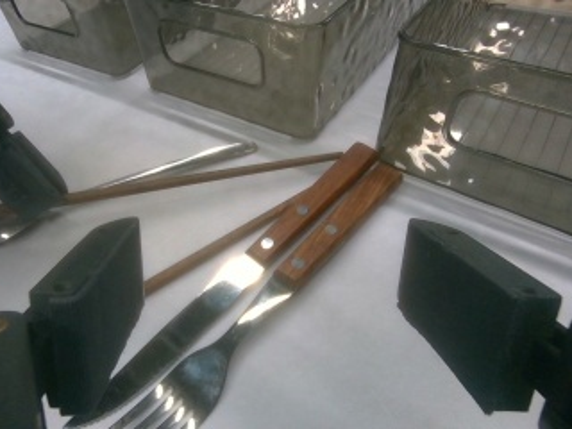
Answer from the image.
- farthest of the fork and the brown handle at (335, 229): brown handle
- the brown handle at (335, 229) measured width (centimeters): 1.4
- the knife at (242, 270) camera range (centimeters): 19.4
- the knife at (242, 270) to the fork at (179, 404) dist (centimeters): 6.7
